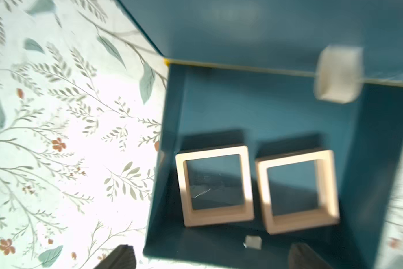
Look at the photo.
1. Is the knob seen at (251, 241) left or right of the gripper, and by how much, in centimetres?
right: 3.3 cm
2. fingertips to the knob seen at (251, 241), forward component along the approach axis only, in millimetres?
62 mm
